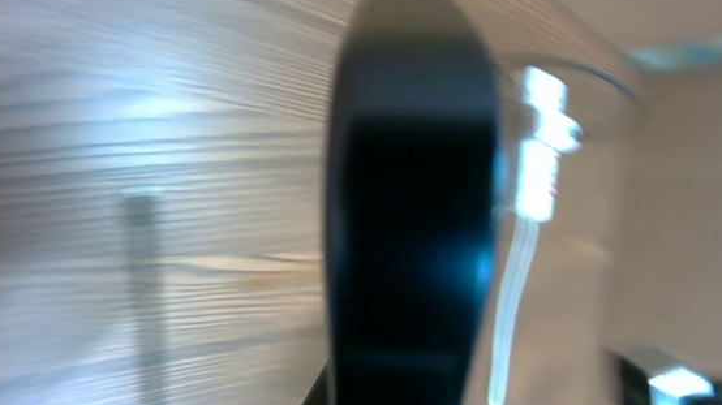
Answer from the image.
1. The spot at pixel x=202, y=249 or the spot at pixel x=675, y=210, farther from camera?
spot at pixel x=675, y=210
2. Pick the nearer of the spot at pixel x=705, y=319 and the spot at pixel x=206, y=130.
spot at pixel x=206, y=130
3. Checking: how far is the spot at pixel x=240, y=347 from the spot at pixel x=202, y=249? I need it in inches. Digits only.
3.7
4. Report the depth value at the spot at pixel x=240, y=347. I need it in inches. Digits only.
14.1
5. At what distance from the camera does the spot at pixel x=55, y=396 appear? I need it in inches. Digits only.
10.8
6. Find the distance between the spot at pixel x=511, y=205 and the camera. I need it in inches. Digits only.
24.3
7. Using depth, how far is the spot at pixel x=705, y=319 from the spot at pixel x=675, y=210? I need it in inches. Digits only.
8.6
